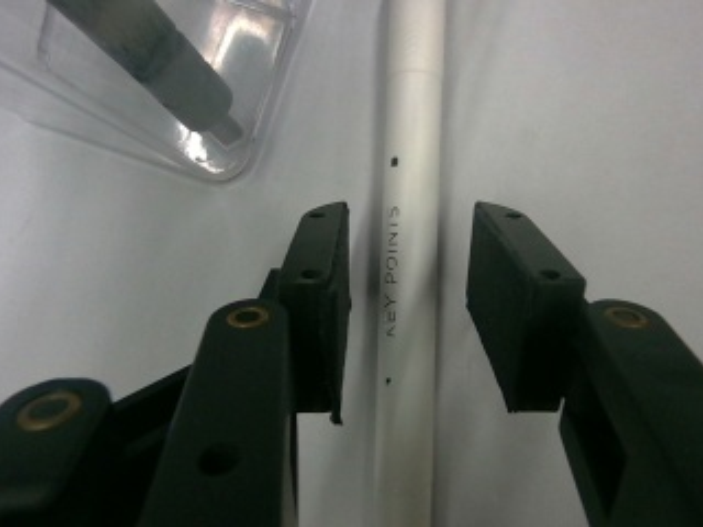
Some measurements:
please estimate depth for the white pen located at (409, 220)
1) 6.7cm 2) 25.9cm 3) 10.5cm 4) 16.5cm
3)
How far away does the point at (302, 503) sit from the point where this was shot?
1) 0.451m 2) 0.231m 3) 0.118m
3)
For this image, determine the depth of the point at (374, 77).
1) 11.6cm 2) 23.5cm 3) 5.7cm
1)
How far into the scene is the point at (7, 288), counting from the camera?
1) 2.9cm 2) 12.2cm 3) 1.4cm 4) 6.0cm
2)
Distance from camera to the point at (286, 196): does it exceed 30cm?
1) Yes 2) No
2)
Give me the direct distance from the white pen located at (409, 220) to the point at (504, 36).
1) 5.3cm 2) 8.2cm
1)
